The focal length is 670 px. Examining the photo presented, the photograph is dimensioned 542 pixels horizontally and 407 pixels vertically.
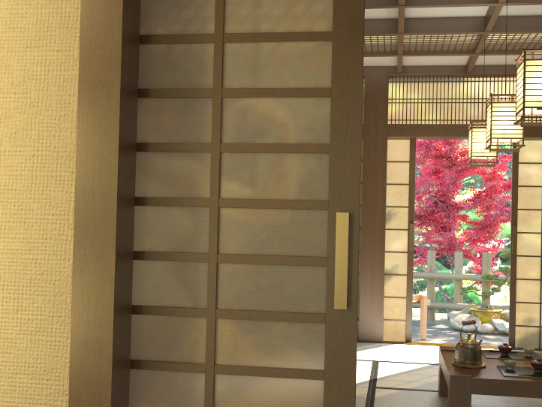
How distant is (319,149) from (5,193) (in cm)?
102

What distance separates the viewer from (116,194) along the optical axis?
2.06m

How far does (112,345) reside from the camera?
80.5 inches

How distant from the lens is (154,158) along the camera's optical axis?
223cm

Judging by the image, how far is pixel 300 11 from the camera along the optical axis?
2.16m

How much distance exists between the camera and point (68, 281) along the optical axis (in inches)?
83.9

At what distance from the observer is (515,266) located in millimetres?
7055

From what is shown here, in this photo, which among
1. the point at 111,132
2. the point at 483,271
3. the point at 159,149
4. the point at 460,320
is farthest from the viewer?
the point at 483,271

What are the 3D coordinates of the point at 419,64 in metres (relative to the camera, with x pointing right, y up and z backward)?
(1.59, 1.49, -7.11)

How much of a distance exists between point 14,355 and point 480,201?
9263 millimetres

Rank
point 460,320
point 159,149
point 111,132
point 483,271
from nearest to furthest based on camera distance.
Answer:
point 111,132, point 159,149, point 460,320, point 483,271

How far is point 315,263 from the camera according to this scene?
2113 millimetres

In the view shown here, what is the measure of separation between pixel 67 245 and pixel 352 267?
2.98ft

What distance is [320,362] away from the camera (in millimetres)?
2105

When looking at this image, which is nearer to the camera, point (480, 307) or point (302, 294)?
point (302, 294)

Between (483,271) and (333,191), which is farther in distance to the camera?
(483,271)

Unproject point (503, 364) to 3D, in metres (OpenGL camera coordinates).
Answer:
(1.56, -1.08, -4.40)

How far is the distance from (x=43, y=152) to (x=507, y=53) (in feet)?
16.9

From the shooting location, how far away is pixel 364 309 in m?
7.14

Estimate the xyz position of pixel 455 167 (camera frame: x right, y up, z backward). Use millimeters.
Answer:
(2714, 525, -9716)

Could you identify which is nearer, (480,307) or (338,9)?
(338,9)

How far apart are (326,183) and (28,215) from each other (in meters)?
0.96

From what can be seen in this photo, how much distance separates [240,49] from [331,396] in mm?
1154
